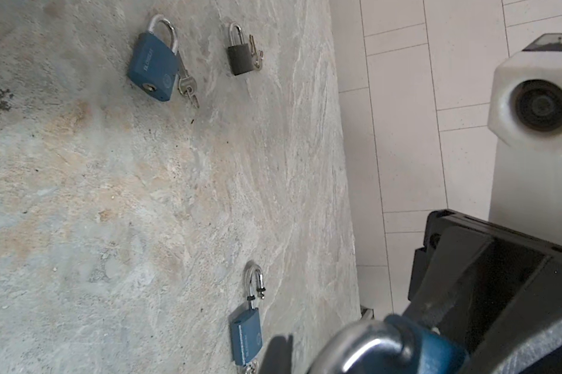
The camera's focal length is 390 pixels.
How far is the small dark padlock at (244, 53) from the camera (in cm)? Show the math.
Real span ≈ 5.4 cm
Edge pixels: (237, 23), (249, 72)
Apparent span = √((249 - 237)² + (72 - 23)²) = 50 px
Distance = focal length · real span / apparent span = 390 · 5.4 / 50 = 42.1 cm
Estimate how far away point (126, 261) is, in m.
0.264
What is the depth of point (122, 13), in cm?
28.6
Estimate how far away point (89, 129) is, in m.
0.250
